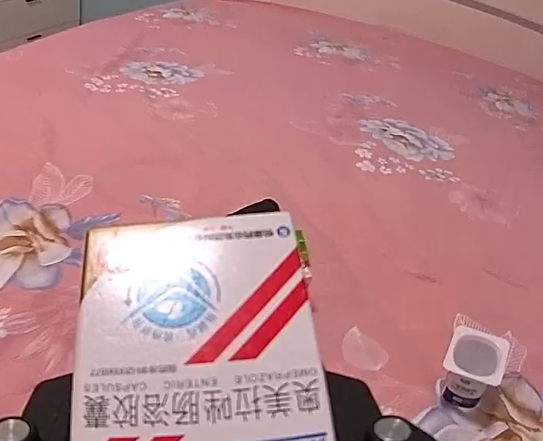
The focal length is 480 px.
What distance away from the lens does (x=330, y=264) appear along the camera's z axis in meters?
0.605

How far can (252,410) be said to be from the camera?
70 millimetres

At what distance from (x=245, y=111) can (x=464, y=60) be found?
47.75 inches

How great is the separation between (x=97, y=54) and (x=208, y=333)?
1.277 m

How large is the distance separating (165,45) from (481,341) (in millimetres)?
1227

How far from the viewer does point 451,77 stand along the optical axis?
1.541 meters

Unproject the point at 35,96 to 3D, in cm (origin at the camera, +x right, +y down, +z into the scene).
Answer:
(-48.6, -26.3, 89.8)

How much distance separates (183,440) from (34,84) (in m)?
1.078

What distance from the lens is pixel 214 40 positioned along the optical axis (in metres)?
1.456

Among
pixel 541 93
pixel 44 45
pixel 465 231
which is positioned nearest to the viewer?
pixel 465 231

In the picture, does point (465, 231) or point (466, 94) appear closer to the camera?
point (465, 231)

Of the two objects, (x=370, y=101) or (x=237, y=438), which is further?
(x=370, y=101)

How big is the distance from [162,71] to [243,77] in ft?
0.669

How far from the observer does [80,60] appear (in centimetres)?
112.9

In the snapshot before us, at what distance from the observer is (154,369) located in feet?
0.241

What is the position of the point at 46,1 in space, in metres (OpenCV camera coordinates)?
(-1.191, -1.220, 2.237)

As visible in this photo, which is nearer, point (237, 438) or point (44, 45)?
point (237, 438)

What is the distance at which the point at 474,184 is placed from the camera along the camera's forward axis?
0.877m

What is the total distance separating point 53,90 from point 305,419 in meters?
1.027

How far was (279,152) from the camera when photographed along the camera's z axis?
33.05 inches

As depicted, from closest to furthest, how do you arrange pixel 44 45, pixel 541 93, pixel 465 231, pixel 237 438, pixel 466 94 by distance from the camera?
pixel 237 438 → pixel 465 231 → pixel 44 45 → pixel 466 94 → pixel 541 93

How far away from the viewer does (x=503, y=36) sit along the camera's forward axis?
1.786 metres

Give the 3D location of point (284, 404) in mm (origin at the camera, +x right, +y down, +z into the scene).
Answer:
(3, 28, 71)
